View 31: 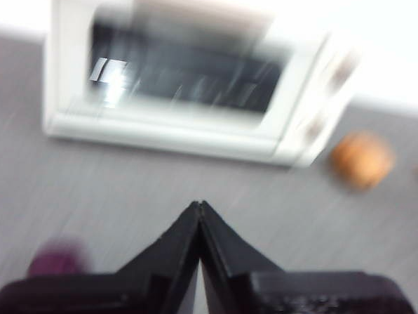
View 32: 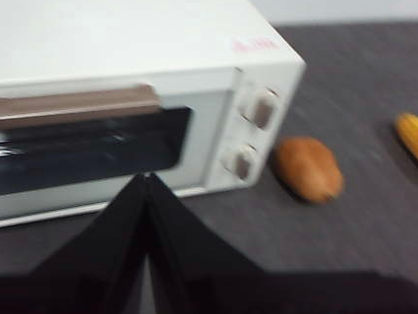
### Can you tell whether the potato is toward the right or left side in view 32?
Right.

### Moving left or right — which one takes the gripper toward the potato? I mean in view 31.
Right.

